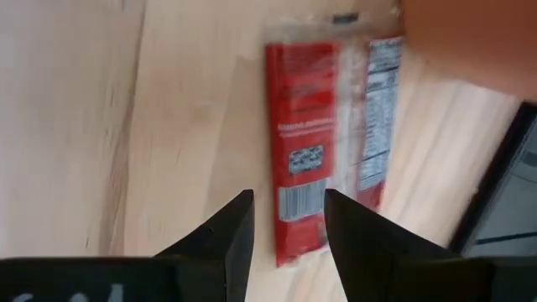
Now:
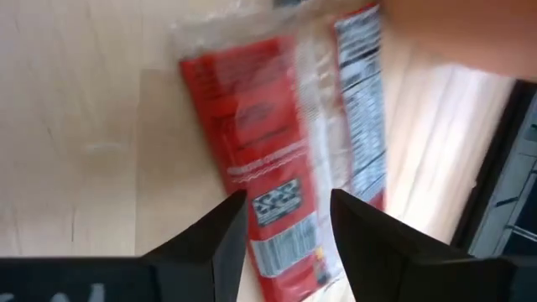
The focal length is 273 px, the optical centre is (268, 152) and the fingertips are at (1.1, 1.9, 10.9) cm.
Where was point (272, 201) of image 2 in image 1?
[302, 157]
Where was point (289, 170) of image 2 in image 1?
[319, 137]
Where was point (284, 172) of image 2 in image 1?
[316, 138]
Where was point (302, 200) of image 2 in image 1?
[322, 164]
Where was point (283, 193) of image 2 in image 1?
[311, 153]
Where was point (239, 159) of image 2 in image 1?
[287, 119]
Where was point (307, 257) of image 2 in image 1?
[315, 215]
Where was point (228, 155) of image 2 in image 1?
[281, 115]
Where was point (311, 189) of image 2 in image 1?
[331, 157]
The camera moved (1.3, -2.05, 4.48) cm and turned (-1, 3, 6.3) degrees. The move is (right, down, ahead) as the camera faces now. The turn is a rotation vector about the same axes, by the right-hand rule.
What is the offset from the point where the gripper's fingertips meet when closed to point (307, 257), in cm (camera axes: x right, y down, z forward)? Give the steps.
Match in image 1: (315, 215)
Lens distortion: small
Without the rotation = (315, 215) rotated by (1, -3, -6.3) degrees = (307, 205)
Shift in y = 205 − 257 = -52 px
Pixels from centre = 205 − 152 = 53 px
Depth = (focal length × move down − pixels from centre × move ahead) / shift = (273 × (-2.05) − 53 × 4.48) / (-52) = (-559.65 − 237.44) / (-52) = -797.09 / (-52) = 15.3 cm
Right of the camera = (x − centre x) × depth / focal length = (307 − 268) × 15.3 / 273 = 2.2 cm
Down from the camera = (y − centre y) × depth / focal length = (257 − 152) × 15.3 / 273 = 5.9 cm
Offset = (right, down, depth) − fingertips = (2.2, 5.9, 15.3) − (1.1, 1.9, 10.9) = (1.1, 4.0, 4.4) cm
Between the fingers? no
